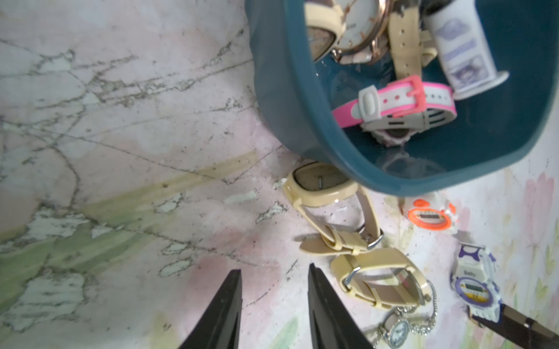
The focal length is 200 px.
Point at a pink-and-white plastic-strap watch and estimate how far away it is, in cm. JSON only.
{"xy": [414, 104], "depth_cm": 9.9}
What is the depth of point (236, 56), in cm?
10.4
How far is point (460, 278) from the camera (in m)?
0.192
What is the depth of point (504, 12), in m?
0.116
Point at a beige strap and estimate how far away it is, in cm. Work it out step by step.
Location: (408, 293)
Edge pixels: (338, 283), (422, 274)
Size in pixels = √((422 - 338)² + (283 - 274)²) = 84 px
True size ≈ 5.8 cm
Distance from the camera = focal length · true size / size in pixels = 200 · 5.8 / 84 = 13.8 cm
